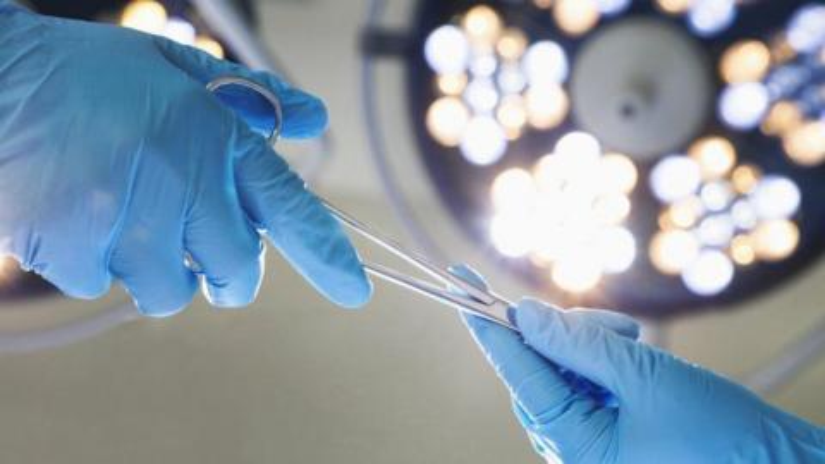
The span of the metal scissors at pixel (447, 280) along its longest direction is 14.4 centimeters.
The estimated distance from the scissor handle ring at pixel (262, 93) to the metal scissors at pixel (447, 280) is 9.9 centimeters.
